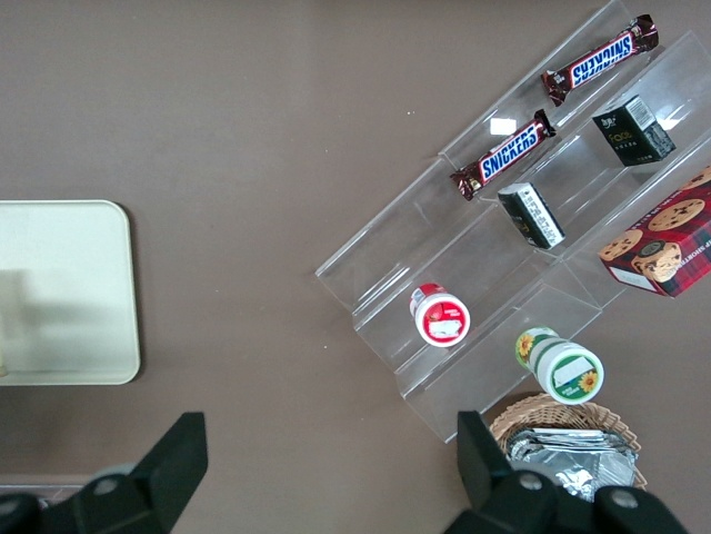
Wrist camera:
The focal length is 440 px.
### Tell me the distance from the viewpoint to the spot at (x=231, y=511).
657 mm.

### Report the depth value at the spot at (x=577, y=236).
562 mm.

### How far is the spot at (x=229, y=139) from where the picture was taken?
578 mm.

